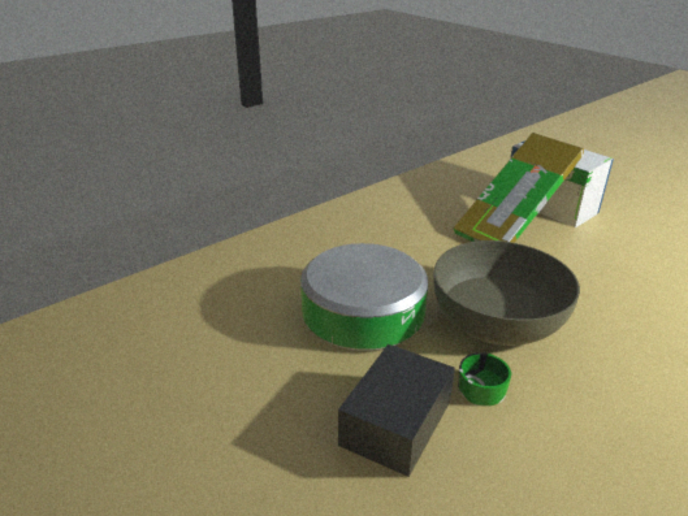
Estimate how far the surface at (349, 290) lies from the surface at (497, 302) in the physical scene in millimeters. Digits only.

110

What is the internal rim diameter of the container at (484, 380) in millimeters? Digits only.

27

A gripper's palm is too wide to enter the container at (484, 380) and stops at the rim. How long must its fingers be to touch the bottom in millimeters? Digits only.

11

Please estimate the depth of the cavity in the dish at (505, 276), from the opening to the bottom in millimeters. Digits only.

26

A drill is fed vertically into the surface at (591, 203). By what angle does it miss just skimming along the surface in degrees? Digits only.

0

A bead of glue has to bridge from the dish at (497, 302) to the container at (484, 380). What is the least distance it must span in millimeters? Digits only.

14

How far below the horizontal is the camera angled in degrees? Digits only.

32

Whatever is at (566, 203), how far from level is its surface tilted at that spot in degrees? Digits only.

90

